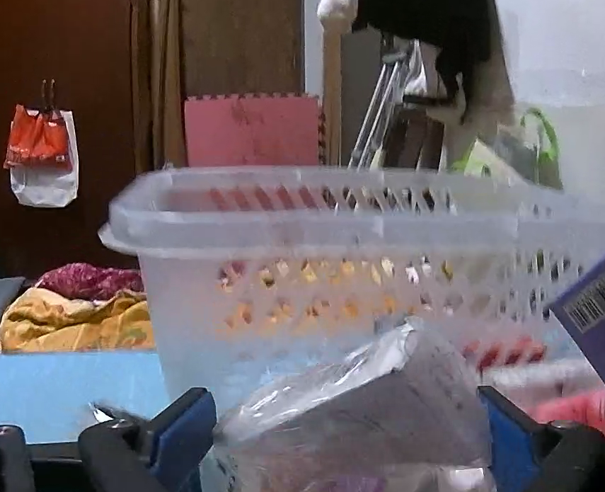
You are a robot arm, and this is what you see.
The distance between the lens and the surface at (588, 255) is 0.239 meters.
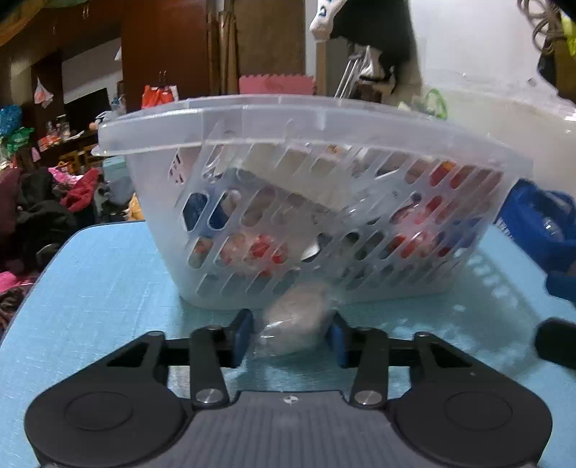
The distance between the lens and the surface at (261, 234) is 0.142 meters.
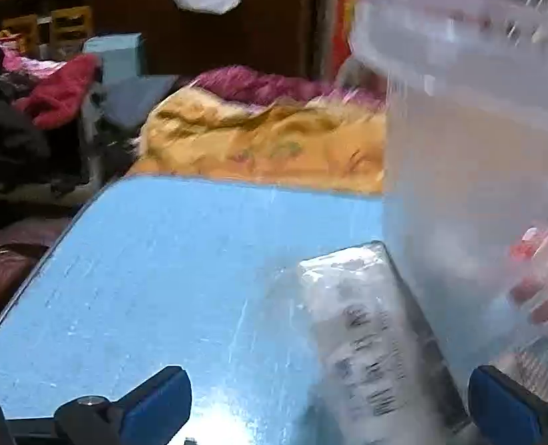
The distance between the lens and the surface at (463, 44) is 0.104 meters.
